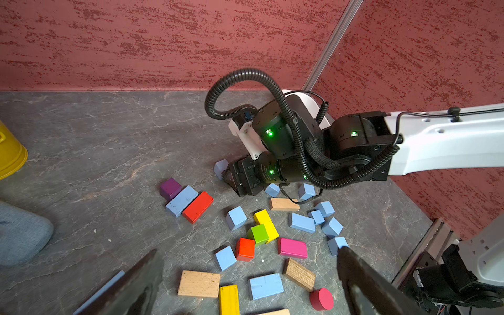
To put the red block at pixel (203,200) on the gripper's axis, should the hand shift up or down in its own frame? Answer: down
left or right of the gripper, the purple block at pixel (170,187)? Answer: left
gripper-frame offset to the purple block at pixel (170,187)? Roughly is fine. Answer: 156 millimeters left, 121 millimeters down, 224 millimeters forward
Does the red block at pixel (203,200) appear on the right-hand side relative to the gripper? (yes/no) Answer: no
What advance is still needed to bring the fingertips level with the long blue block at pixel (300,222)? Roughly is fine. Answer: 241 millimeters
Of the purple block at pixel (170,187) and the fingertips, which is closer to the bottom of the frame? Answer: the fingertips
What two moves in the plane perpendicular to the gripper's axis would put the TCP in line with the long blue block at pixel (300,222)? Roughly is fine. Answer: 117 millimeters right, 227 millimeters down
